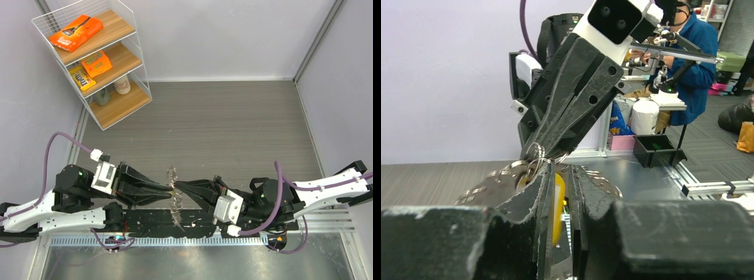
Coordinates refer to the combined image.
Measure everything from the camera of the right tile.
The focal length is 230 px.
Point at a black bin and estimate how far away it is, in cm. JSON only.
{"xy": [658, 151], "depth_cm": 81.1}
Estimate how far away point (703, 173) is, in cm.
212.1
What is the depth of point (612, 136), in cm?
91.5
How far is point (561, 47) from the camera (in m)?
0.21
